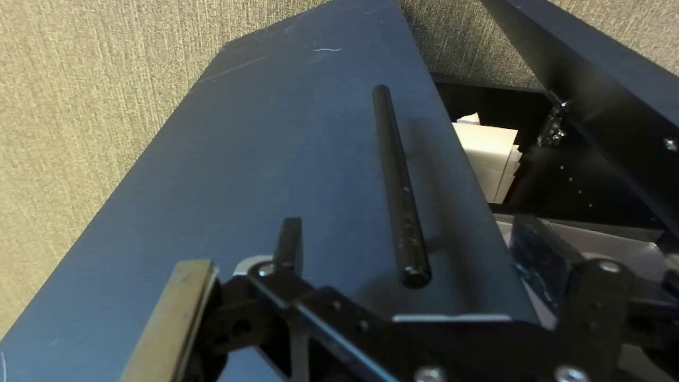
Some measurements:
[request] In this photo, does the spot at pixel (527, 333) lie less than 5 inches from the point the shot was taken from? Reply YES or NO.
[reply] YES.
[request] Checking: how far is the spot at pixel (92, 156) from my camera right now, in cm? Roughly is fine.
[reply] Estimated at 102 centimeters.
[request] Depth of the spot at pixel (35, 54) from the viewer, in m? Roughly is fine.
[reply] About 0.85 meters.
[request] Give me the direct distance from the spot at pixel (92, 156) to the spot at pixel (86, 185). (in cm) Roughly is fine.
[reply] My estimate is 11 centimeters.
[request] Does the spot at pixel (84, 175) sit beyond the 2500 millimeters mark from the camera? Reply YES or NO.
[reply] NO.
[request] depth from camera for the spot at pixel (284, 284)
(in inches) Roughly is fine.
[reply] It's 4 inches away.
